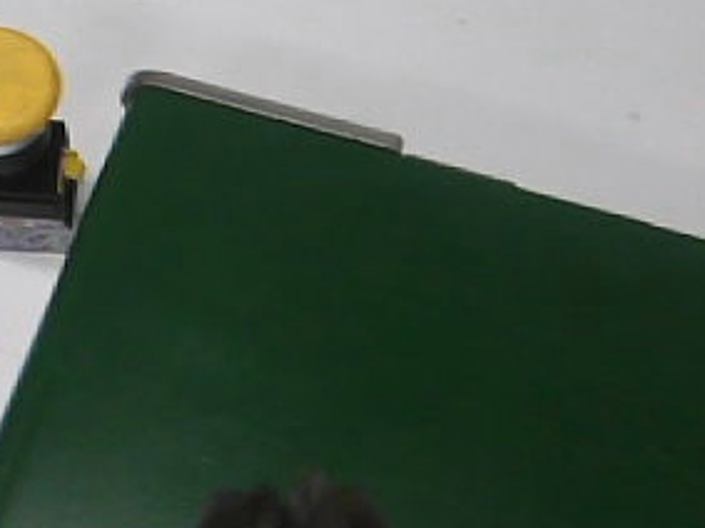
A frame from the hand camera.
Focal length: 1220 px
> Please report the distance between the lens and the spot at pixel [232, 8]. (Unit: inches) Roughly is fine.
~18 in
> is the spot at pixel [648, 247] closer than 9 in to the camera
no
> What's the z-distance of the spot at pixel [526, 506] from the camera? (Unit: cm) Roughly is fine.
~30 cm
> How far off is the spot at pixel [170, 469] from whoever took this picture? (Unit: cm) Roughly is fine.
~29 cm
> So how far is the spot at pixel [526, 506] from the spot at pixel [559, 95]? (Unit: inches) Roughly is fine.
~7 in
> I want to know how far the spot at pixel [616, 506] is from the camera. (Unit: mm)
~302 mm
